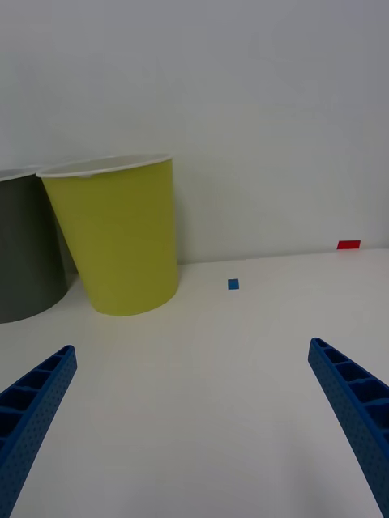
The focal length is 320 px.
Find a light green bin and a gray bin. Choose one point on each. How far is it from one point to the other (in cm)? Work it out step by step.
Light green bin: pixel (117, 238), depth ≈ 46.4 cm
Gray bin: pixel (24, 247), depth ≈ 53.0 cm
Offset in the image plane ≈ 17.2 cm
Depth offset = 53.0 − 46.4 = 6.6 cm
Straight-line distance = √(offset in the image plane² + depth offset²) = √(17.2² + 6.6²) = 18.4 cm
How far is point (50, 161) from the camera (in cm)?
63.1
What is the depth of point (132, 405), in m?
0.351
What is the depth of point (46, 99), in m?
0.580
